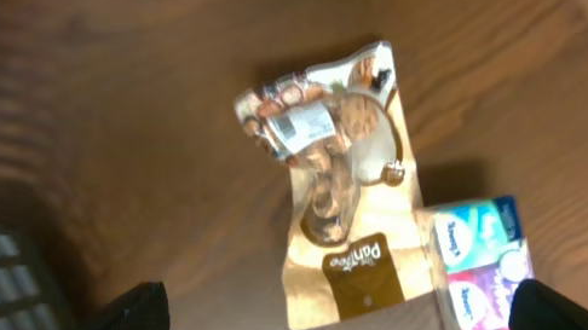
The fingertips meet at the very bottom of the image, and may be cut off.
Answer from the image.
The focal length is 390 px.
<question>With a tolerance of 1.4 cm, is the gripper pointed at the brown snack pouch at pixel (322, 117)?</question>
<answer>No</answer>
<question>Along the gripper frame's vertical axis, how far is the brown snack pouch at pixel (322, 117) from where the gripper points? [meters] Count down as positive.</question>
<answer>0.028</answer>
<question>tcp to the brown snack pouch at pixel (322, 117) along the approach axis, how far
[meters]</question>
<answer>0.256</answer>
